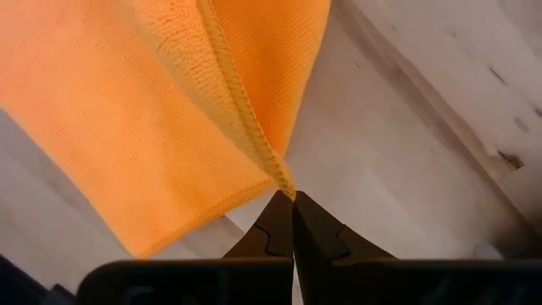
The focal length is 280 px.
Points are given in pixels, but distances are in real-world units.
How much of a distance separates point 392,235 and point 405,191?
0.106 ft

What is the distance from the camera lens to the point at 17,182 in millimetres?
206

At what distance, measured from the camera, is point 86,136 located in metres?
0.170

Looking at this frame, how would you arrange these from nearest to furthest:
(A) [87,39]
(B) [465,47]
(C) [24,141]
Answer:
(B) [465,47] → (A) [87,39] → (C) [24,141]

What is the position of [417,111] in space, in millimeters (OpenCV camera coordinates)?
(79, -23, 146)

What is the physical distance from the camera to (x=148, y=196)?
17.7cm

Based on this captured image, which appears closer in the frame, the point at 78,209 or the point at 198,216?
the point at 198,216

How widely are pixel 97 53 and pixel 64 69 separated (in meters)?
0.025

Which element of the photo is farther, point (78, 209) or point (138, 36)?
point (78, 209)

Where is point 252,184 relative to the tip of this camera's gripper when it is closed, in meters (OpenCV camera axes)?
(-0.021, 0.000, 0.055)

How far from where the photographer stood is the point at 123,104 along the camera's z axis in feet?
0.533

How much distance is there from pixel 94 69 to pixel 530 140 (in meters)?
0.244

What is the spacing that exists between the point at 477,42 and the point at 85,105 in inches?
8.51

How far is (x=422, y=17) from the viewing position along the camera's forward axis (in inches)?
5.14

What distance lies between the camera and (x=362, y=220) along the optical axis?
175 millimetres

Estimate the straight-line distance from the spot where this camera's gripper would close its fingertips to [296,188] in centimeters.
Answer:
6.5

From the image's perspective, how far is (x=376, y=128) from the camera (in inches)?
6.02

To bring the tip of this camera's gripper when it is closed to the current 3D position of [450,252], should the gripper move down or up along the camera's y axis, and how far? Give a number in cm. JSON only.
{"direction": "down", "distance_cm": 4.4}

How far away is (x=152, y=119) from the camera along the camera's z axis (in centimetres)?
16.3

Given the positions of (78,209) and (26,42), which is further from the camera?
(78,209)

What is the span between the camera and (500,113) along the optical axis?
141 millimetres

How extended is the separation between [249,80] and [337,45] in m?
0.049

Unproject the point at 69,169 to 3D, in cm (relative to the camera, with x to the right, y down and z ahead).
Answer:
(-13.1, 1.1, 17.8)

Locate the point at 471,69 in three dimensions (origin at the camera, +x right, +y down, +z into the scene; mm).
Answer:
(100, -42, 135)

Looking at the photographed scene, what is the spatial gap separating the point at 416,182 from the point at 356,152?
0.039m

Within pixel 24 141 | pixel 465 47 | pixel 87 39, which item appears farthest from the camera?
pixel 24 141

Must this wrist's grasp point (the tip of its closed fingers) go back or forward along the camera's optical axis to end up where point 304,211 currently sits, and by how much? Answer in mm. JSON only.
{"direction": "back", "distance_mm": 23}
